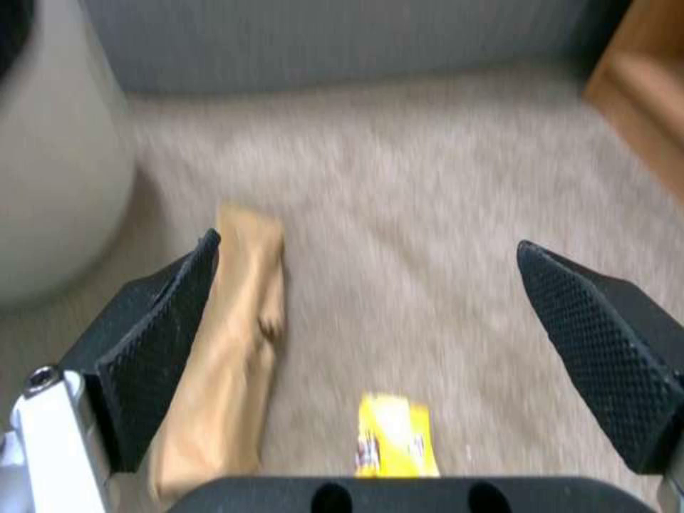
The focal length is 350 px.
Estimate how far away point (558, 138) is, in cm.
50.7
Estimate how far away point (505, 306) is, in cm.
34.7
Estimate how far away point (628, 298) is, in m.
0.084
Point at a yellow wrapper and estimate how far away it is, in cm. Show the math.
Location: (395, 435)
Edge pixels: (358, 435), (431, 435)
Apparent span = 431 - 358 = 73 px
Actual span: about 5.6 cm
Depth = focal length * actual span / apparent span = 350 * 5.6 / 73 = 26.8 cm
